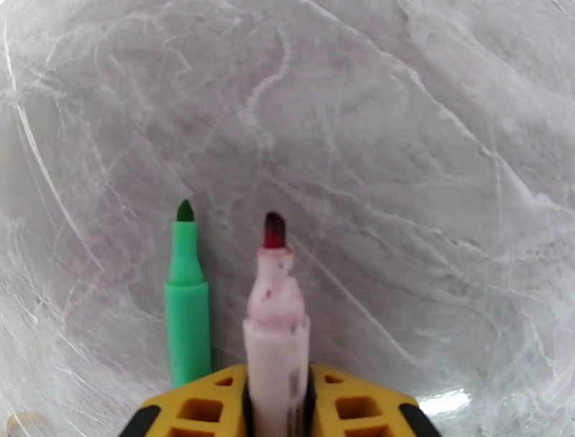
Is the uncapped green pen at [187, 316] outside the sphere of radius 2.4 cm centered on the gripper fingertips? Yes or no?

Yes.

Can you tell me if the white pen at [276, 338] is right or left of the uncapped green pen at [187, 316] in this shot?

Right.

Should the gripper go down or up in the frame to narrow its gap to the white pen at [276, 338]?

Up.

